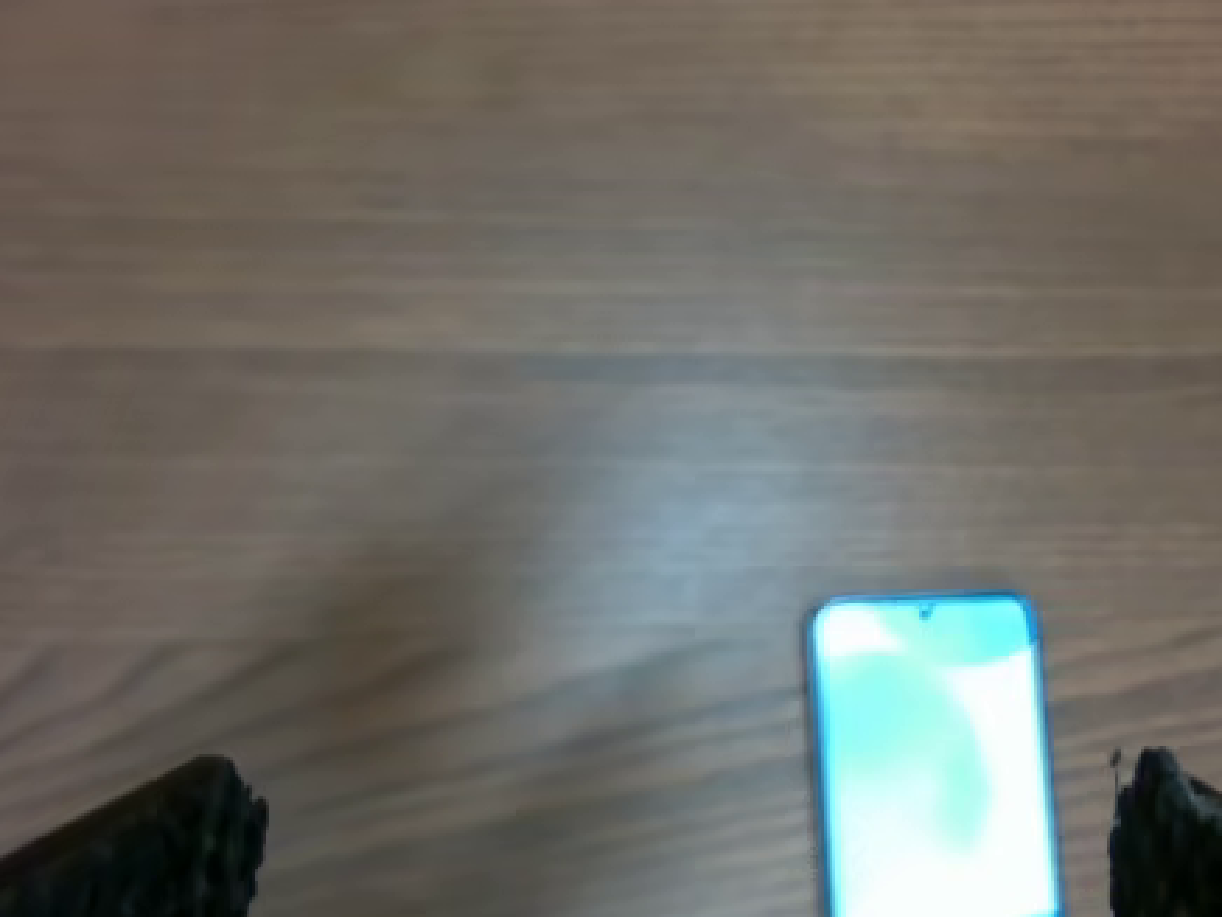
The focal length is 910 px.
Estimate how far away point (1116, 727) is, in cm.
30.5
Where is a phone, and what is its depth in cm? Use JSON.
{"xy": [929, 660], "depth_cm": 28.8}
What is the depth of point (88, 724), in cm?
25.6
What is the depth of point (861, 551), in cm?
29.9
